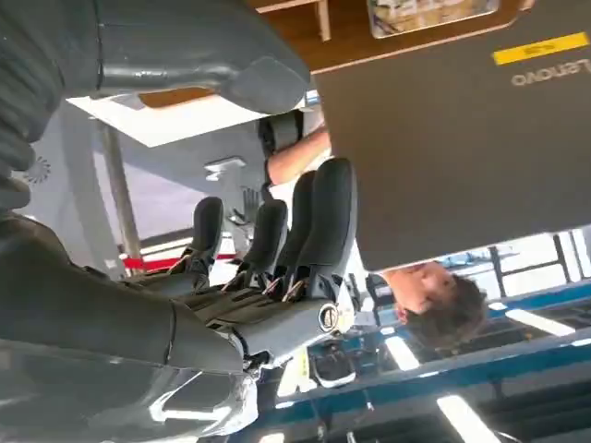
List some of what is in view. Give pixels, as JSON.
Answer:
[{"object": "card", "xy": [427, 14]}]

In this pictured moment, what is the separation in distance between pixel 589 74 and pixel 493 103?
0.08 m

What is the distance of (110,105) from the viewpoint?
1.636 feet

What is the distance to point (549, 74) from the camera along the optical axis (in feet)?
1.03

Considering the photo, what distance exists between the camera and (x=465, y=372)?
3.85 meters

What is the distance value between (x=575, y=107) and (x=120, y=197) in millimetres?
1941

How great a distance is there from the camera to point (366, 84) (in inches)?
12.90

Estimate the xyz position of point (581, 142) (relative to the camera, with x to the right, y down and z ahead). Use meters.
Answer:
(0.216, -0.060, 0.295)

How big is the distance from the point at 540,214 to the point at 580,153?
59 mm

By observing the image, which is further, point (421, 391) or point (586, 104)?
point (421, 391)

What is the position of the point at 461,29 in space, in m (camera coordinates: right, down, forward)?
(0.080, -0.093, 0.192)

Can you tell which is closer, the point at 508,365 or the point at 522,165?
the point at 522,165

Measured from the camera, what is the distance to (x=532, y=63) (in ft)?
1.04

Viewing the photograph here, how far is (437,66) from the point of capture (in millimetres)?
325

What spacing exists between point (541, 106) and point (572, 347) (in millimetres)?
4360

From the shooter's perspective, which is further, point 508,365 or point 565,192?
point 508,365

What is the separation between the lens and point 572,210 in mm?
283

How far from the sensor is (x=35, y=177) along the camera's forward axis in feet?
4.50
